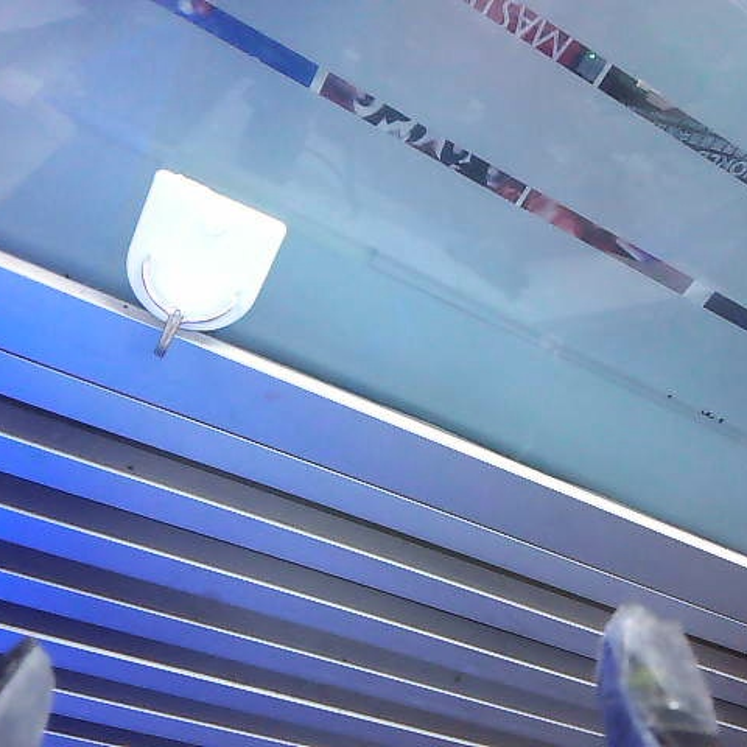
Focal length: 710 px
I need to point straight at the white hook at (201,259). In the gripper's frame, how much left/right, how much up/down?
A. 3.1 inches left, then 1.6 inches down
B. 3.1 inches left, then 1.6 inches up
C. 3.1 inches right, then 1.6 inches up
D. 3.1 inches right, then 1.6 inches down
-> A.
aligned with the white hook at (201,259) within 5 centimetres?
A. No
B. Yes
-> A.
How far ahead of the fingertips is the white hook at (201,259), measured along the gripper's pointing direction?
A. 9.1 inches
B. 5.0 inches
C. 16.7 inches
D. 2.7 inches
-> A.
